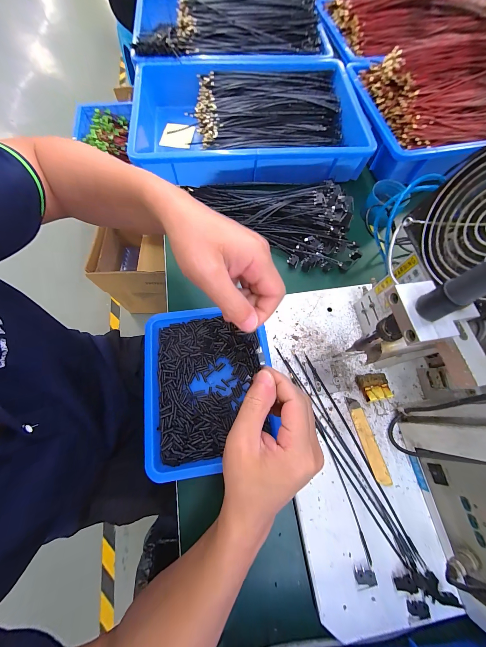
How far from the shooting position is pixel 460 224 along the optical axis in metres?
0.202

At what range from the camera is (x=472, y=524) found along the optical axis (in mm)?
241

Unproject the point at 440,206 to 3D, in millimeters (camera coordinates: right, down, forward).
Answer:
(180, -107, 214)

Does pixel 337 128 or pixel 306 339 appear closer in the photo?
pixel 306 339

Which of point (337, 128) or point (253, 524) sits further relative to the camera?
point (337, 128)

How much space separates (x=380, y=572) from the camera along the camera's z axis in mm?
255

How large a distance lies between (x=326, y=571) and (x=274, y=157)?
58.6cm

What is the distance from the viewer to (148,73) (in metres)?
0.498

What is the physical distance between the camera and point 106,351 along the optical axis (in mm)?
493

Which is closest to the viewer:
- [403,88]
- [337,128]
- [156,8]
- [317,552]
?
[317,552]

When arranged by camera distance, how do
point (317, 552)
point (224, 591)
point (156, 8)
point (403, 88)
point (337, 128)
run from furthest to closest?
point (156, 8)
point (337, 128)
point (403, 88)
point (317, 552)
point (224, 591)

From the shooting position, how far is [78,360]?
34.0 centimetres

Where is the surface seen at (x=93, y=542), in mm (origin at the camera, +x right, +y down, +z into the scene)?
(-296, 433, 465)

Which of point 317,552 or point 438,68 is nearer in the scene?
point 317,552

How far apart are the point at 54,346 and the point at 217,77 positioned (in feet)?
2.037

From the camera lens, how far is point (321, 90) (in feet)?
1.723

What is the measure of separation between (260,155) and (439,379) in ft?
1.473

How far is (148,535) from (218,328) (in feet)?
1.779

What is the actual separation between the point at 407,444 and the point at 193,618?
0.929 ft

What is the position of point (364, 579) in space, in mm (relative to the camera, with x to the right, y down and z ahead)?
(128, 269, 247)

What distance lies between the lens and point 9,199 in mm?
233

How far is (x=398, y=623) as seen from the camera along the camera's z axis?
0.240 m

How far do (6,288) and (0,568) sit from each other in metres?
0.250
